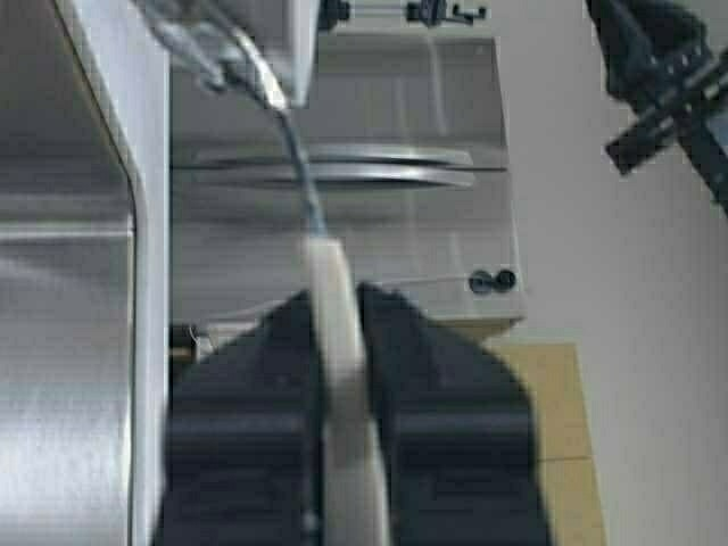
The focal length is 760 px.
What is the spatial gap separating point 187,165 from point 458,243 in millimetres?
709

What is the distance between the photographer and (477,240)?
1.97 metres

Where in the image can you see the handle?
(339, 375)

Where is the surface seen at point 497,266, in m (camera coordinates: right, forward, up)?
(0.342, 1.966, 0.076)

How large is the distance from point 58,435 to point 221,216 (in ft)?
4.11

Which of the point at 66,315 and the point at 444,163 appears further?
the point at 444,163

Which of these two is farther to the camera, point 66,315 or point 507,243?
point 507,243

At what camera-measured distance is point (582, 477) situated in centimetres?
219.7

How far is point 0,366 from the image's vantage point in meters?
0.66

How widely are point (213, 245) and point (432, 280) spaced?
55.7cm

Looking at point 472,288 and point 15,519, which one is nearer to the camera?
point 15,519

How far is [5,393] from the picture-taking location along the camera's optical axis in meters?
0.66

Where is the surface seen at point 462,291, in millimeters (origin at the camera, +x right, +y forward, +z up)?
(247, 1940, 11)

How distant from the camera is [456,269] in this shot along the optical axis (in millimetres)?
1949

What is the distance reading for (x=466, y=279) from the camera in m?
1.95

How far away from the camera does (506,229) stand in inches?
78.36

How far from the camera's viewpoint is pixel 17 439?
0.65 meters

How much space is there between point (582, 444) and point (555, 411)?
122 millimetres
